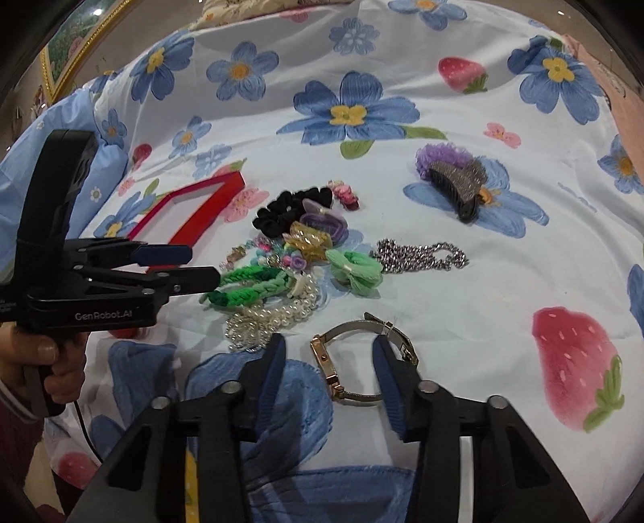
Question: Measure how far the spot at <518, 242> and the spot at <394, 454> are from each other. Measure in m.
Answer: 0.207 meters

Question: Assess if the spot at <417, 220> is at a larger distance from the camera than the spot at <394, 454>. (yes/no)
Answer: Yes

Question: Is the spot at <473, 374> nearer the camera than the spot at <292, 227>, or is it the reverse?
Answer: The spot at <473, 374>

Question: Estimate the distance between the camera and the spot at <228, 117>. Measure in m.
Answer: 0.496 meters

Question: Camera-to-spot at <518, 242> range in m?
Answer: 0.181 meters

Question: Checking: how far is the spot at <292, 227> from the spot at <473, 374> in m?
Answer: 0.188 meters

